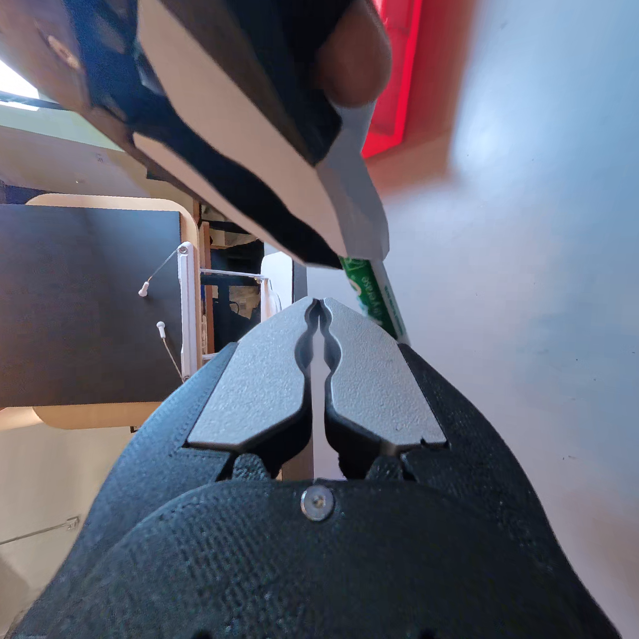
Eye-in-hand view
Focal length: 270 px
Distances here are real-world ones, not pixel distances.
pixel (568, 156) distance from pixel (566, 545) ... 20.7 cm.
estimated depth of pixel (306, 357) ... 10.2 cm.
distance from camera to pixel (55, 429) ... 343.4 cm.
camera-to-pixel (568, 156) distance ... 13.9 cm.
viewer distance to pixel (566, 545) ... 14.5 cm.
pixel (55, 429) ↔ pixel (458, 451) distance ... 499.6 cm.
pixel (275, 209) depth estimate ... 10.8 cm.
